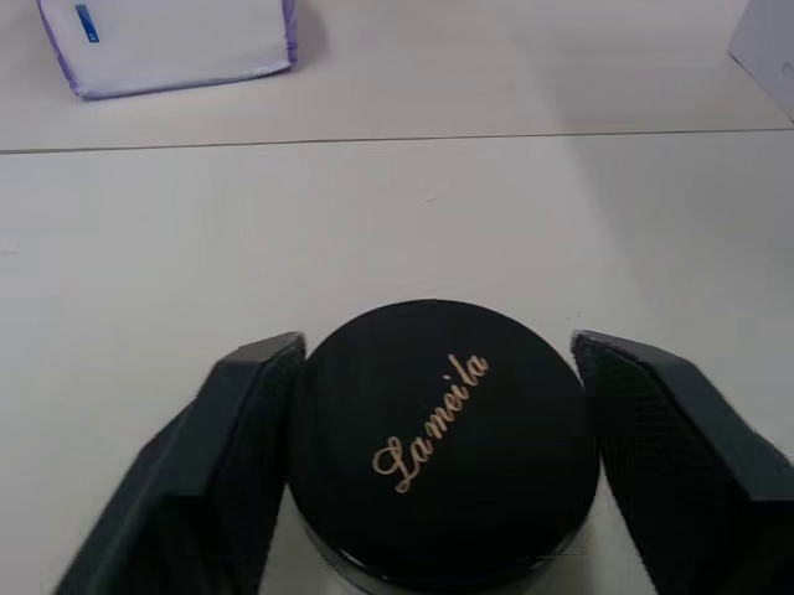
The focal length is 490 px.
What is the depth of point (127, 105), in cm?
20.7
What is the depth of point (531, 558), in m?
0.064
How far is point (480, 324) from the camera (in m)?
0.088
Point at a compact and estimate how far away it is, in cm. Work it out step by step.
Location: (444, 455)
Endpoints: (290, 448), (594, 444)
Size in the image = sqrt((594 - 290)^2 + (448 - 444)^2) = 304 px
Actual size ≈ 4.7 cm
Distance from the camera = focal length * actual size / size in the image = 490 * 4.7 / 304 = 7.6 cm
